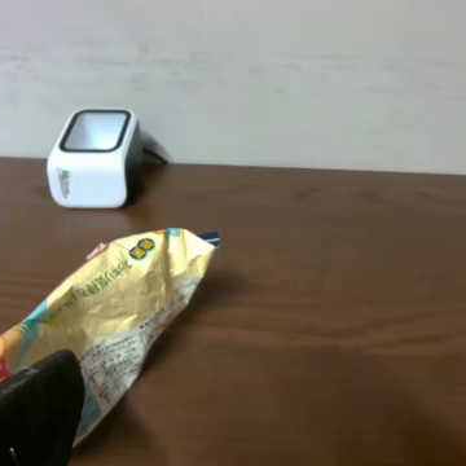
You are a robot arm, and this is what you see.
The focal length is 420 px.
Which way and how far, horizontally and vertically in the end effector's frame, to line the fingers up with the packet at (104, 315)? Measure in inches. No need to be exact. Left: 4 in; down: 3 in
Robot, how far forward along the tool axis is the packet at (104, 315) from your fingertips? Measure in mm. Approximately 143 mm
